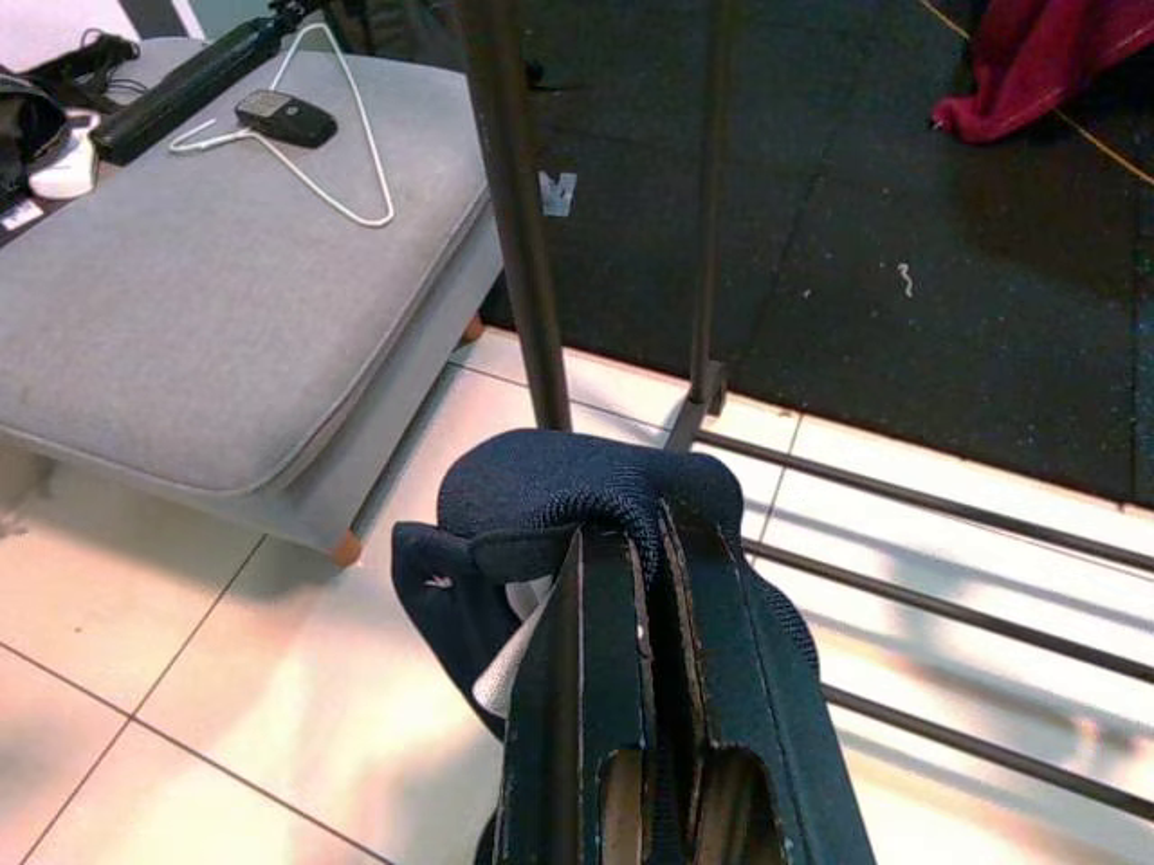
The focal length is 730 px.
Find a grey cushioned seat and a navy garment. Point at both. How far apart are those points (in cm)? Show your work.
Grey cushioned seat: pixel (199, 319), depth ≈ 60.8 cm
Navy garment: pixel (514, 496), depth ≈ 11.6 cm
Offset in the image plane ≈ 32.0 cm
Depth offset = 60.8 - 11.6 = 49.2 cm
Distance = √(offset in the image plane² + depth offset²) = √(32.0² + 49.2²) = 58.7 cm
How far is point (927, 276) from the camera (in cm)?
104.4
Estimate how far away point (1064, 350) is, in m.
0.95
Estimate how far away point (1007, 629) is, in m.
0.72
